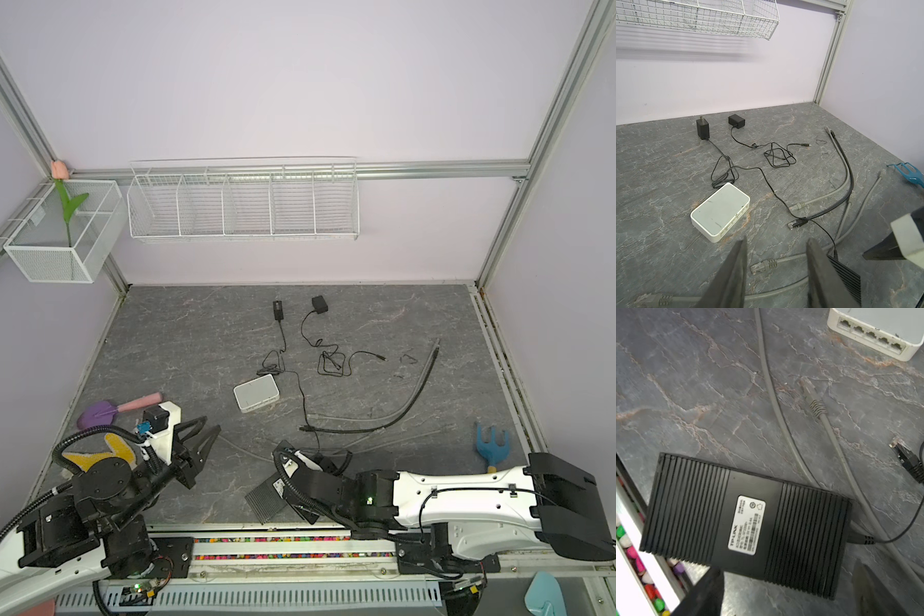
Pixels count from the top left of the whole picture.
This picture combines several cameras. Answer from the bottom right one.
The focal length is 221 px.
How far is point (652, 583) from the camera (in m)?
0.18
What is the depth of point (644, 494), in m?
0.19
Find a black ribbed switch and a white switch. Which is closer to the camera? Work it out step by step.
Black ribbed switch: pixel (746, 525), depth ≈ 16.3 cm
White switch: pixel (882, 314), depth ≈ 23.7 cm
Compare the depths: 16.3 < 23.7
Answer: black ribbed switch
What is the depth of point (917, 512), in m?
0.20
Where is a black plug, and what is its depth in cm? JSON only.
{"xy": [906, 458], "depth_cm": 20.3}
